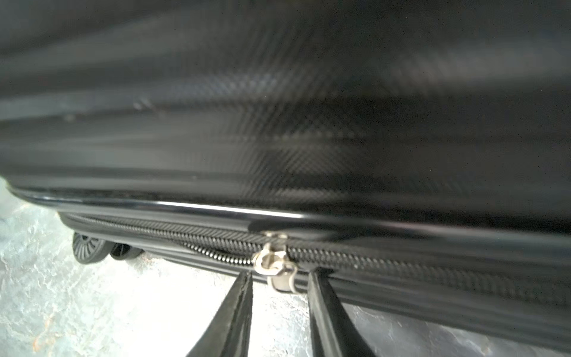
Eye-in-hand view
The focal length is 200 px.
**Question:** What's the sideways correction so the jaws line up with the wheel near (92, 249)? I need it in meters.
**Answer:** Best guess: 0.182 m to the left.

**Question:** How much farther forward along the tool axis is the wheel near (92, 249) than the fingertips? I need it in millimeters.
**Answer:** The wheel near (92, 249): 77 mm.

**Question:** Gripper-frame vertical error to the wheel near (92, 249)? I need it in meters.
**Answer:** Move the gripper 0.059 m down.

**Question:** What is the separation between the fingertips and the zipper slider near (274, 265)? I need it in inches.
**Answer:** Around 0.5 in, I'd say.

